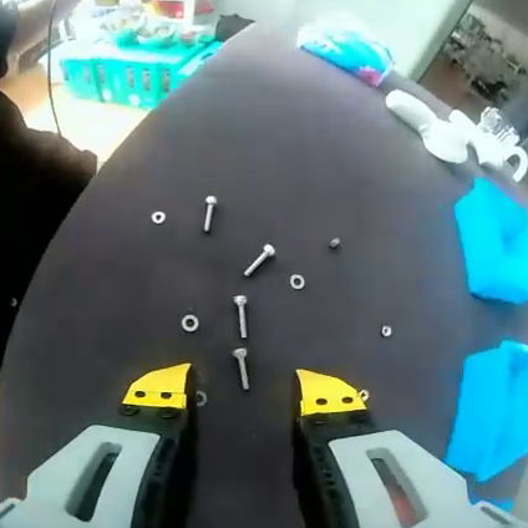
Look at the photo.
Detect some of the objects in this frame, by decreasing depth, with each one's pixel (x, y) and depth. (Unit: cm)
- teal plastic basket: [79, 74]; 99.0 cm
- teal plastic basket: [137, 75]; 98.3 cm
- teal plastic basket: [197, 61]; 96.9 cm
- blue plastic packet: [349, 47]; 28.2 cm
- silver metal screw: [240, 300]; 15.4 cm
- small metal nut: [189, 323]; 15.1 cm

